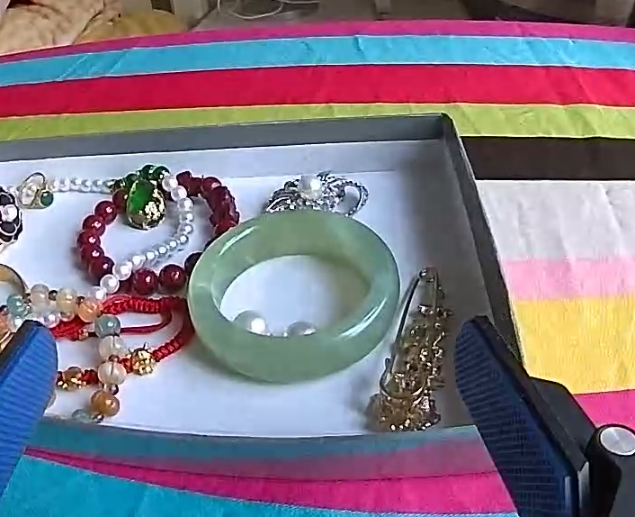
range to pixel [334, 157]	27.7 centimetres
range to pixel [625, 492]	6.5 centimetres
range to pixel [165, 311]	21.6 centimetres
